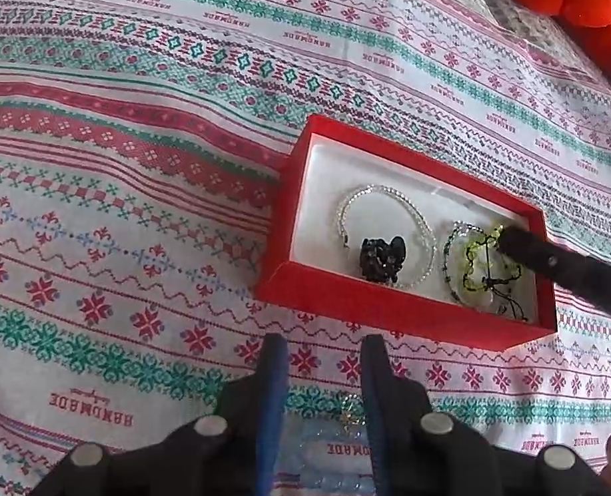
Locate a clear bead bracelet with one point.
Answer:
(380,206)

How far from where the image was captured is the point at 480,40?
15.06 inches

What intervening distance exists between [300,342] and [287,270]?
54 millimetres

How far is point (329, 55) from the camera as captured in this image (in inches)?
12.22

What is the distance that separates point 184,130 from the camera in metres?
0.229

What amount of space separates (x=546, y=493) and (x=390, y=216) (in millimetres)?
186

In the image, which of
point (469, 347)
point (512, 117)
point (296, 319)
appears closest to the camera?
point (296, 319)

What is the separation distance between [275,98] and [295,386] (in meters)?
0.185

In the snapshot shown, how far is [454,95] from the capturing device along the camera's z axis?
1.157 feet

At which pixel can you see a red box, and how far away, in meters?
[333,293], 0.197 meters

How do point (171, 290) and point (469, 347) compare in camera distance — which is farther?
point (469, 347)

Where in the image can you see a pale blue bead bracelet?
[333, 481]

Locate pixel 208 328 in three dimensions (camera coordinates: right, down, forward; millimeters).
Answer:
(-50, 41, 203)

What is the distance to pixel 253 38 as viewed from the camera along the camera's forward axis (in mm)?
288

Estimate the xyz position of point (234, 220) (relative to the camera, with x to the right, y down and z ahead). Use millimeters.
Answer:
(-41, -16, 236)

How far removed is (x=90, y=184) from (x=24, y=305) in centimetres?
7.2

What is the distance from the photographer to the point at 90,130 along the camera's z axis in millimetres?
208

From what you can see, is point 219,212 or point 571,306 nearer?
point 219,212

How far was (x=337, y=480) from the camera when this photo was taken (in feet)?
0.607

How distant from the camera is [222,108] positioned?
0.809 ft
